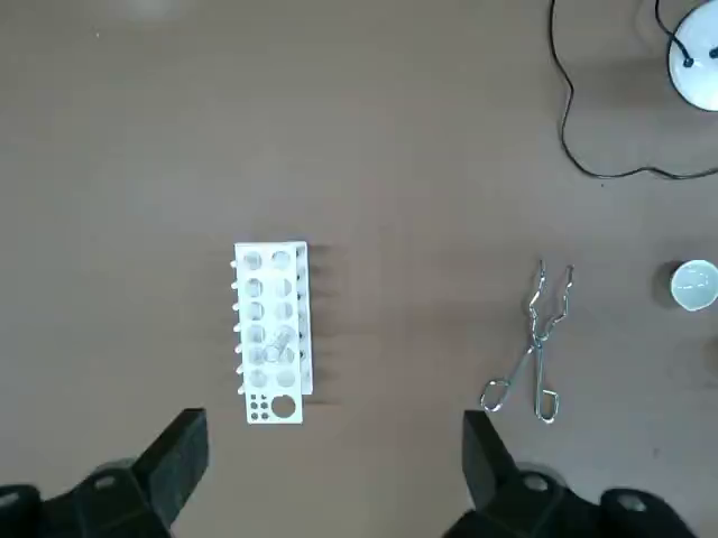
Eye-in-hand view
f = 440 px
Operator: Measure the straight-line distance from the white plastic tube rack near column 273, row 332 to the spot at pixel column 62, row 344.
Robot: 0.35 m
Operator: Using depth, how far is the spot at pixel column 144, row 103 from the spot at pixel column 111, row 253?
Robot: 0.21 m
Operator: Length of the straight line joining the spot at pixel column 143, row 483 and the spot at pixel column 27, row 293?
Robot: 0.68 m
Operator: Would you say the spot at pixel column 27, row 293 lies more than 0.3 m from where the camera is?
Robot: yes
